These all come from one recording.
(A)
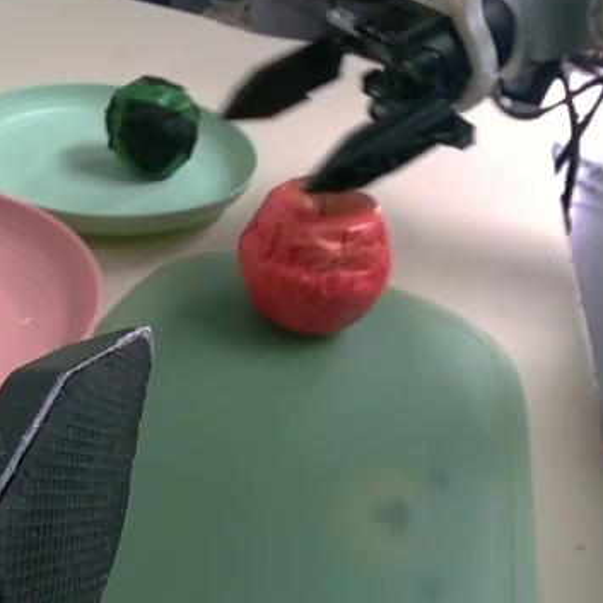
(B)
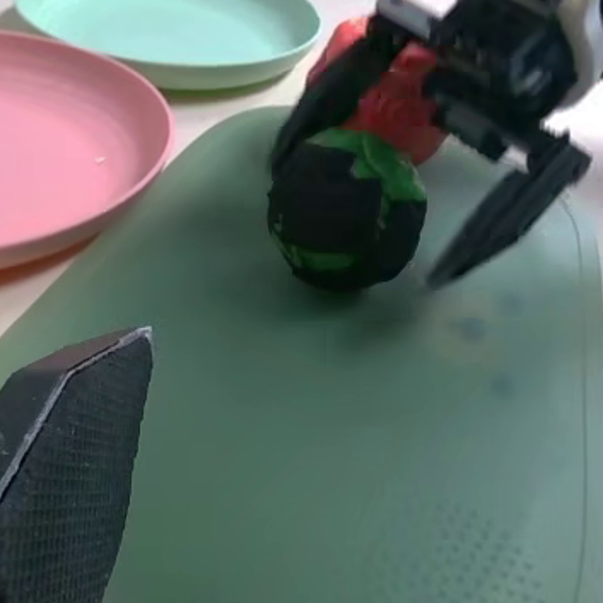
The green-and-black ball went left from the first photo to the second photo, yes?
no
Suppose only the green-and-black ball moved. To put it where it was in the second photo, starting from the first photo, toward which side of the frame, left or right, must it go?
right
